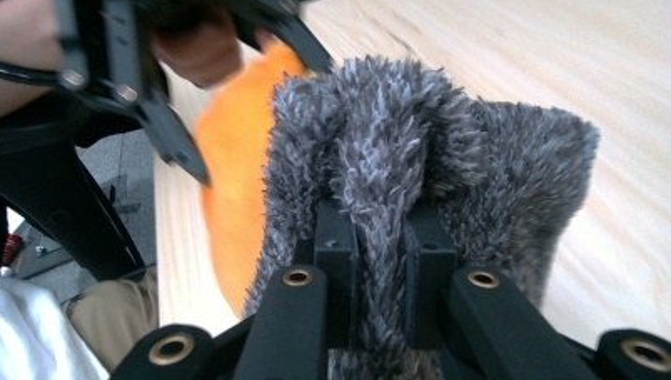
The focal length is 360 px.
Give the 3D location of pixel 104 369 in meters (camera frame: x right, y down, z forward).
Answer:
(-0.182, 0.141, 0.281)

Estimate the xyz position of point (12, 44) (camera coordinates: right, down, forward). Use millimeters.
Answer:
(-214, -97, 240)

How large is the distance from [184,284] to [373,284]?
0.642 ft

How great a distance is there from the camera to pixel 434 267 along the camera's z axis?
0.225ft

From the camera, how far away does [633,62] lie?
281 millimetres

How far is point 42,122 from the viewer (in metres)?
0.31

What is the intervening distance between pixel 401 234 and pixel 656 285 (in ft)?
0.58

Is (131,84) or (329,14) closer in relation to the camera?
(131,84)

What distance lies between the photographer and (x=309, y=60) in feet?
0.50

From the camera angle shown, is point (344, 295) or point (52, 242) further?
point (52, 242)

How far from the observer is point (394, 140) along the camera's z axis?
0.07 meters

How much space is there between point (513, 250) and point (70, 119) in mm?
368

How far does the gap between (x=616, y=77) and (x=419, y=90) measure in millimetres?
289

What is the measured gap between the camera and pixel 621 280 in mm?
180

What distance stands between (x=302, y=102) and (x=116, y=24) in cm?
12.4

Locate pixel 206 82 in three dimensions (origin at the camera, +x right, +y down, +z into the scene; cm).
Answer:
(-7.6, -6.4, 21.4)

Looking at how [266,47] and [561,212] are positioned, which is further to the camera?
[266,47]

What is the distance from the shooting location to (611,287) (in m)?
0.18

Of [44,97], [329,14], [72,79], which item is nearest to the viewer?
[72,79]

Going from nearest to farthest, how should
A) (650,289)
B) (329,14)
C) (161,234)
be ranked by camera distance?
(650,289)
(161,234)
(329,14)

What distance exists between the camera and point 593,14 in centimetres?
33.5

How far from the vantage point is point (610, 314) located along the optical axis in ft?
0.56

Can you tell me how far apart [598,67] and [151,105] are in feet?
1.05
